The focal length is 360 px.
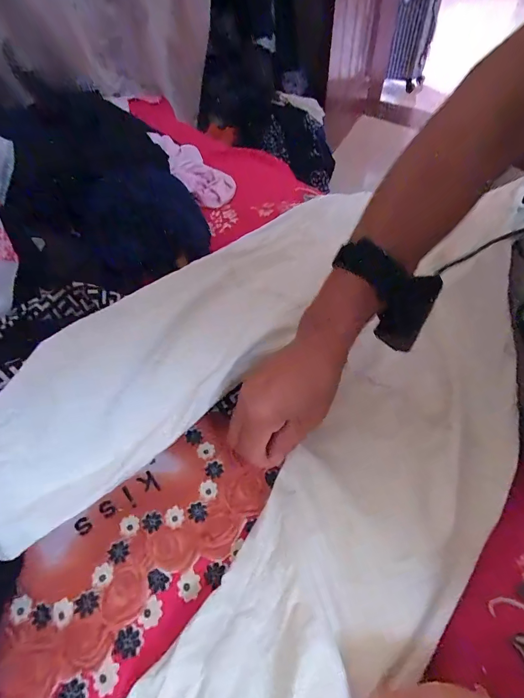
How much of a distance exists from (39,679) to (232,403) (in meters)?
0.251

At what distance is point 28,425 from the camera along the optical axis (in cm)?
31.7

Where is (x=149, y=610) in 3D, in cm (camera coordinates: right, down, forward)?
(-8.9, 20.7, 28.7)

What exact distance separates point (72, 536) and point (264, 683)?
0.195m

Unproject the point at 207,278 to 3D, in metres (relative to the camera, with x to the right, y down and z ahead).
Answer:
(-0.068, -0.088, 0.453)

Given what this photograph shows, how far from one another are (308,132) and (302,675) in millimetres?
1333

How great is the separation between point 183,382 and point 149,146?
1.278ft

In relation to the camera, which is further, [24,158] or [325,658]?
[24,158]

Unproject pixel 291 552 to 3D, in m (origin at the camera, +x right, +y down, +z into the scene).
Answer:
(0.024, 0.163, 0.290)

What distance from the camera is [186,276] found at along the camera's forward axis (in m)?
0.448

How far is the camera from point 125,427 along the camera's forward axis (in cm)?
33.0

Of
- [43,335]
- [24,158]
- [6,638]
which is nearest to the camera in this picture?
[6,638]

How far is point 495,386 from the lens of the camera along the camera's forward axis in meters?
0.365

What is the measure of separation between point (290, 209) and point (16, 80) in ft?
1.890

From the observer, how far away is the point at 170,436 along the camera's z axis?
33.1 centimetres

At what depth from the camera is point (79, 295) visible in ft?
1.289

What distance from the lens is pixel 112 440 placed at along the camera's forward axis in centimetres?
32.3

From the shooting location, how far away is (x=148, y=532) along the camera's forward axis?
32.3 cm

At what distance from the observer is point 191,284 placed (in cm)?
44.1

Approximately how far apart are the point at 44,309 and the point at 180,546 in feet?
0.898

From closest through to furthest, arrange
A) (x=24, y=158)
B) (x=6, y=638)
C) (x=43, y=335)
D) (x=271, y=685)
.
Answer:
(x=271, y=685) < (x=6, y=638) < (x=43, y=335) < (x=24, y=158)
